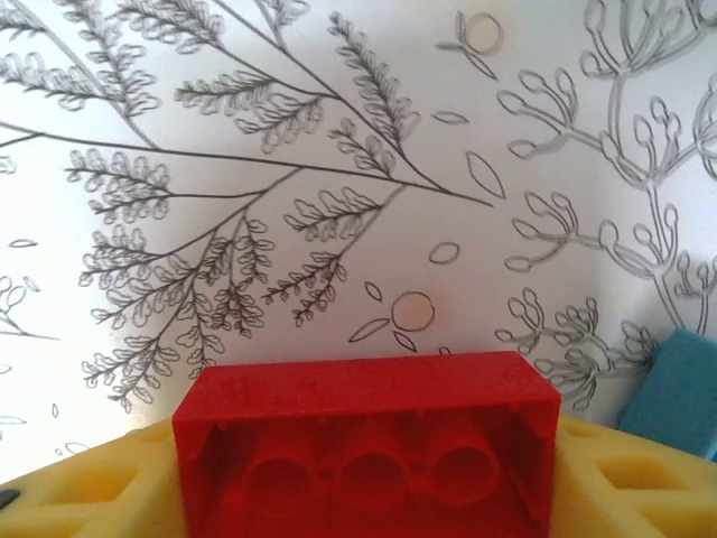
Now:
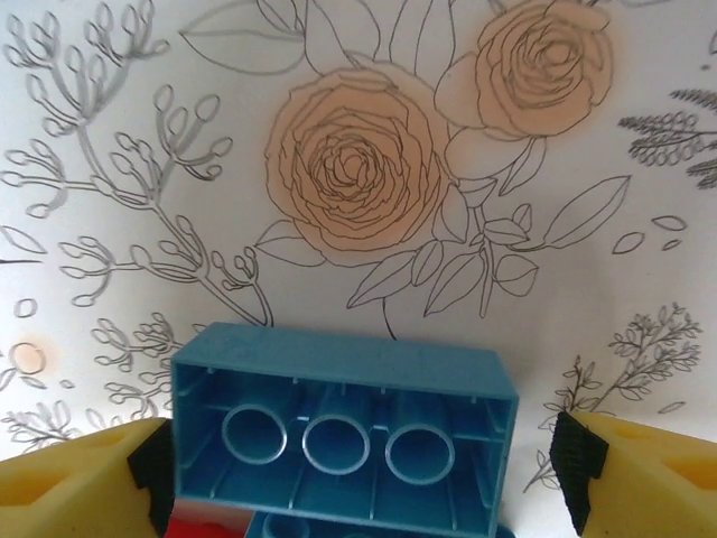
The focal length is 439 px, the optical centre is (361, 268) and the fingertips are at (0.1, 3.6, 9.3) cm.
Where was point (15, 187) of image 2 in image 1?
[510, 114]
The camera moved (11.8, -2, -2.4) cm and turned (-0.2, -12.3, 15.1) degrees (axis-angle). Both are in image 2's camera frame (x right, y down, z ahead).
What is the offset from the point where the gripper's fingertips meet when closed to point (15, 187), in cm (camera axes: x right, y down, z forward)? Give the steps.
In image 1: (510, 114)
Lens distortion: small
Corrected for the turn = (510, 114) rotated by (0.2, 12.3, -15.1) degrees = (572, 48)
Shift in x = 572 - 15 = 557 px
Pixels from centre = 572 - 361 = 211 px
Depth = (focal length × move right - pixels from centre × move ahead) / shift = (439 × 11.8 - 211 × (-2.4)) / 557 = (5180.2 - (-506.4)) / 557 = 5686.6 / 557 = 10.2 cm
Right of the camera ≈ -8.2 cm
Down from the camera ≈ -1.9 cm
Offset = (right, down, depth) - fingertips = (-8.2, -1.9, 10.2) - (0.1, 3.6, 9.3) = (-8.3, -5.5, 0.9) cm
Between the fingers? no
